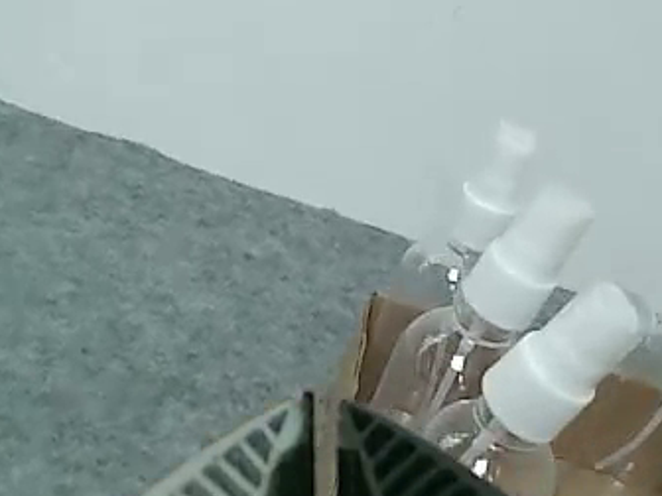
How much distance separates the camera from point (x=36, y=158)? I need it in m.
=> 0.527
Please tell me the depth of point (x=263, y=262) as seen from the camera. I need it in m.
=> 0.509
So how far is point (x=322, y=166) from point (x=241, y=396)? I need it in m.
=> 0.215
Camera-to-point (x=241, y=396) range? I need it in m.
=> 0.424
What's the range from the camera to point (x=117, y=252)? I need it in m.
=> 0.481
distance camera point (x=322, y=166)
I need it in m.
=> 0.595
Work out how far point (x=637, y=30) is from the camera's viewpoint. I need it in m.
=> 0.511
